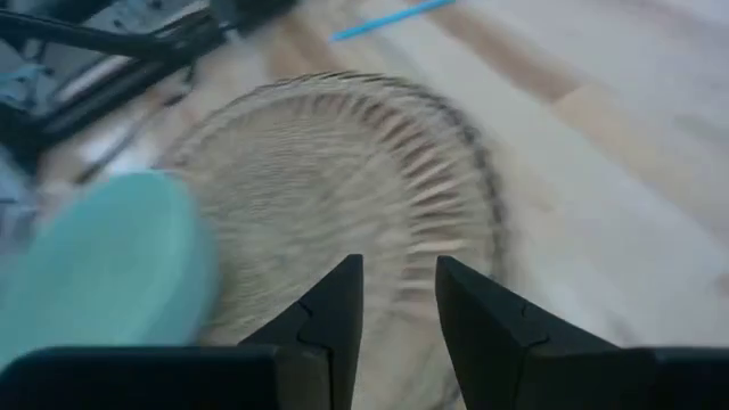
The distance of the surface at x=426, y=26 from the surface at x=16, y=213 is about 55 centimetres.
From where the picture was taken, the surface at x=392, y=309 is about 23 centimetres away.
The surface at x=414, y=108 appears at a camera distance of 31 centimetres.
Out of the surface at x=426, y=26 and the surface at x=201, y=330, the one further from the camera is the surface at x=426, y=26.
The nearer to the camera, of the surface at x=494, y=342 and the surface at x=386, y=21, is the surface at x=494, y=342.
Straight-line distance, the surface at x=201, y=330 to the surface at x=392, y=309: 14 centimetres.
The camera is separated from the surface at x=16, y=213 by 47 centimetres.
